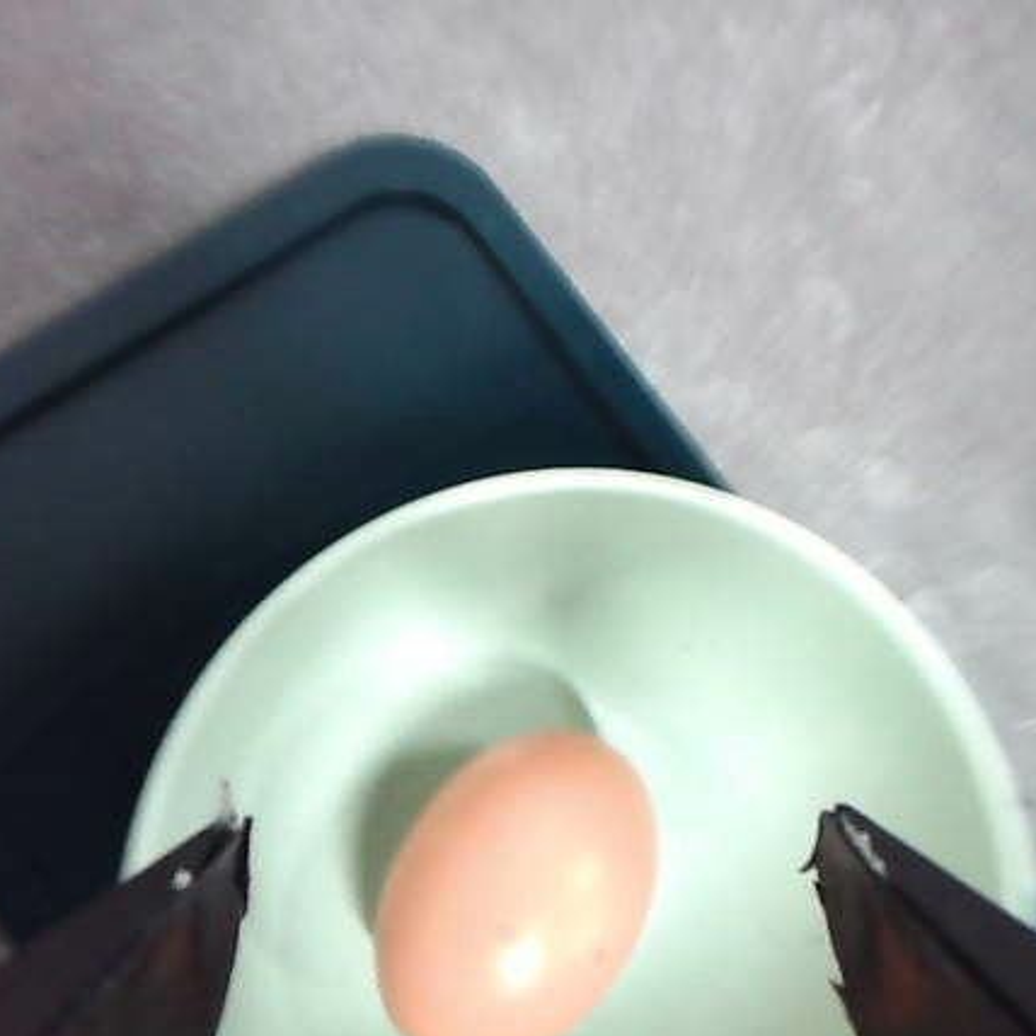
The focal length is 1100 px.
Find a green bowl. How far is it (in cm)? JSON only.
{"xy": [647, 611], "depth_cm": 20.6}
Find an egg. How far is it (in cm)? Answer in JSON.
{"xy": [519, 889], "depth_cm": 19.0}
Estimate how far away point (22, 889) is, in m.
0.21
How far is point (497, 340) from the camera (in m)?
0.24
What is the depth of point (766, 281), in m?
0.26
